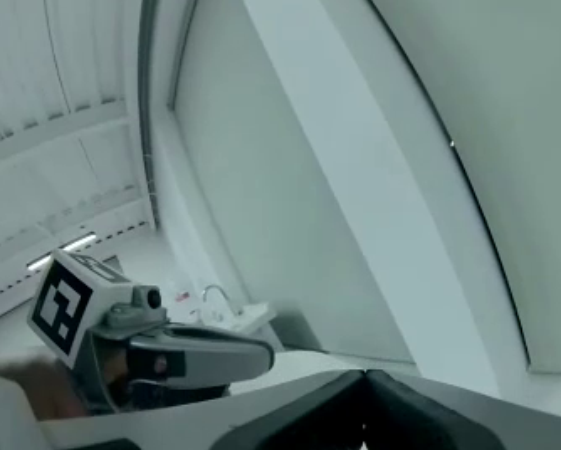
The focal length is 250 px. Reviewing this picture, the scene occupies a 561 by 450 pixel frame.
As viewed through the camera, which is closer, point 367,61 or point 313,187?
point 367,61

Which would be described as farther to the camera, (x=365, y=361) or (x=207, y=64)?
(x=207, y=64)

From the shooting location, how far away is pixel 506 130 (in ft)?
1.140

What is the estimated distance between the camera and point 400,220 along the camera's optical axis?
1.451ft

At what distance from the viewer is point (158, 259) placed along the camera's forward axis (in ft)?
19.477

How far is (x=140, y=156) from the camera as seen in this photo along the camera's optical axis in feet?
10.431

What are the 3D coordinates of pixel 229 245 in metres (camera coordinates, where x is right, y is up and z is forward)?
(-0.395, -0.157, 2.015)

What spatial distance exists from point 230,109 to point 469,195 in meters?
1.232

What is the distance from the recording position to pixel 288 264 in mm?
1291

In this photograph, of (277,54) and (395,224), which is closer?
(395,224)

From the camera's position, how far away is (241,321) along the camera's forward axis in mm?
1364

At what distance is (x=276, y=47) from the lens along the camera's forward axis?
588 millimetres

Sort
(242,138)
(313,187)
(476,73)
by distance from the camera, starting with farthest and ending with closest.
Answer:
(242,138), (313,187), (476,73)

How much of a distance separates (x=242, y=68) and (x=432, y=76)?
0.931 metres

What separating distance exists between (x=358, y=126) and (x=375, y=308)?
0.652 m

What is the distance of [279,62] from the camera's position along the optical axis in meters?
0.592

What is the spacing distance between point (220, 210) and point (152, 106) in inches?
49.38

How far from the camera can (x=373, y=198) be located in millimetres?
481

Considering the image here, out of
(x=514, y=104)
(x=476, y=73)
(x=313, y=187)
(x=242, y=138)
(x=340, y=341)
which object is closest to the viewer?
(x=514, y=104)

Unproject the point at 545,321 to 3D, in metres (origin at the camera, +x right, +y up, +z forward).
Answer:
(0.576, -0.214, 0.338)

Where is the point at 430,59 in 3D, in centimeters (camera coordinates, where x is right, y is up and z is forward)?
(29.7, 37.5, 43.9)

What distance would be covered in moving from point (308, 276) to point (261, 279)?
1.950 ft

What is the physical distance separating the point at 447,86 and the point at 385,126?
0.202 meters
